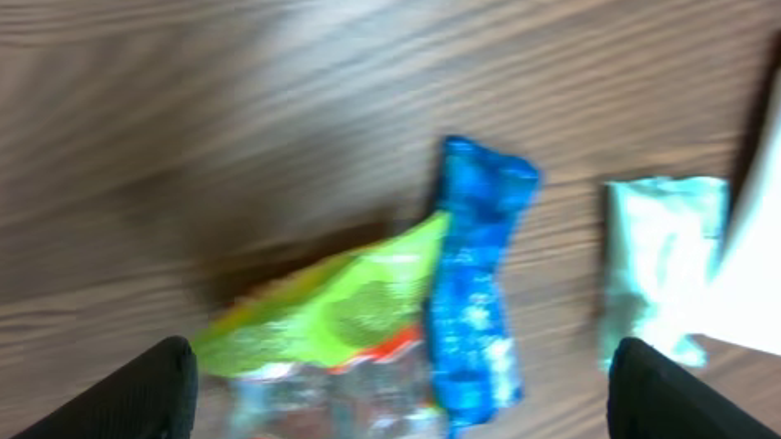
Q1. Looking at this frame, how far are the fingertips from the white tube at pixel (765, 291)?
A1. 13.7 in.

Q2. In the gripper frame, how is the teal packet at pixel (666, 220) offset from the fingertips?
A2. 6.3 in to the right / 3.4 in down / 7.9 in forward.

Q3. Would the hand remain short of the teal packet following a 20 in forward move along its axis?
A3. No.

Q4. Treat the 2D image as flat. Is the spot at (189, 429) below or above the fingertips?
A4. Below.

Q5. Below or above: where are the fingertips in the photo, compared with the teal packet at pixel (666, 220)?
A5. Below.

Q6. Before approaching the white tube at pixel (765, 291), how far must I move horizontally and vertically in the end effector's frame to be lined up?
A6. 9.5 in to the right / 5.7 in down.

